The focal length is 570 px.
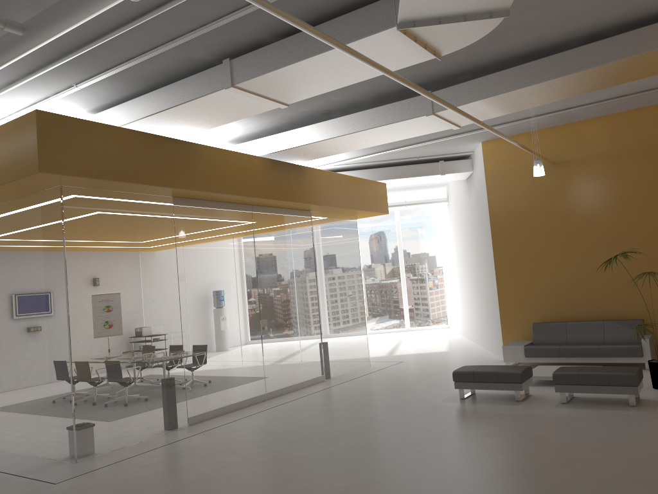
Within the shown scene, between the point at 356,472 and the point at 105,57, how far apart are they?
16.7 feet

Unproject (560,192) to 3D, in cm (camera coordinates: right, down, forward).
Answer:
(446, -105, 1098)

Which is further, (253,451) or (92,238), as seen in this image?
(92,238)

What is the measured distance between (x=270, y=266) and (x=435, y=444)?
4.73 metres

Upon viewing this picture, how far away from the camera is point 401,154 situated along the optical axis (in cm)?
1240

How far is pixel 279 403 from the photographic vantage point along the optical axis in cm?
911

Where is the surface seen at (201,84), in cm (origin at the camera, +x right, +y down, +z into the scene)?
(-148, -188, 662)

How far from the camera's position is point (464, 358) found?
12246 mm

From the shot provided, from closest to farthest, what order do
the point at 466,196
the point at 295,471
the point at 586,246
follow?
the point at 295,471 → the point at 586,246 → the point at 466,196

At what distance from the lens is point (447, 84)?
8.10 m

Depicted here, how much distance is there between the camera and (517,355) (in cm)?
1039

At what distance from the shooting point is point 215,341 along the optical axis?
28.5 feet

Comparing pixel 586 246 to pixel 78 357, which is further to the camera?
pixel 586 246

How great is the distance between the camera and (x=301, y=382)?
33.8 feet

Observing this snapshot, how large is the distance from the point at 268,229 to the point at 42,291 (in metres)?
3.97

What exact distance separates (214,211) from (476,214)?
662 cm

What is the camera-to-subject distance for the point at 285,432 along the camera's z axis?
7236mm

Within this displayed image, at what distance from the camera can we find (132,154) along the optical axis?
7.18m

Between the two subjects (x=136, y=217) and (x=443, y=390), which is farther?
(x=443, y=390)

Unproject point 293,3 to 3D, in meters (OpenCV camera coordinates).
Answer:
(-0.34, -2.31, 5.42)

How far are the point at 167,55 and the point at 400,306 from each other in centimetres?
1470

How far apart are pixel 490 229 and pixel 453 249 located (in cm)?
526

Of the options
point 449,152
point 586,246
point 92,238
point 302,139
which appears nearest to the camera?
point 92,238
